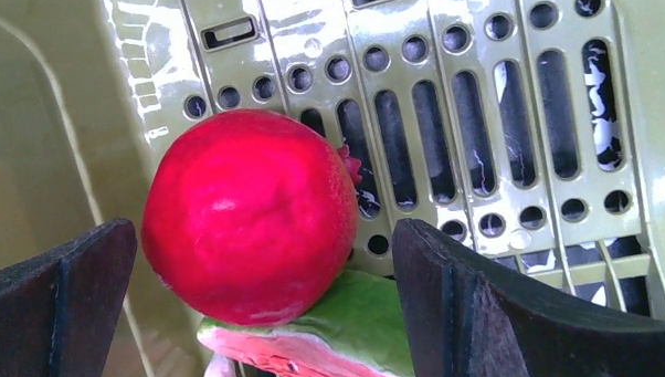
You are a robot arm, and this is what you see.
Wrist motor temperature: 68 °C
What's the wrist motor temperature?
68 °C
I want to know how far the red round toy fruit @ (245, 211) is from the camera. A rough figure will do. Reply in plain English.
Looking through the camera, the red round toy fruit @ (245, 211) is about 5 in away.
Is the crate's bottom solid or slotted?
Slotted
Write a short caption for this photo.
A round red fruit and a pink-and-green slice lie in an olive-coloured crate.
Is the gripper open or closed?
It's open
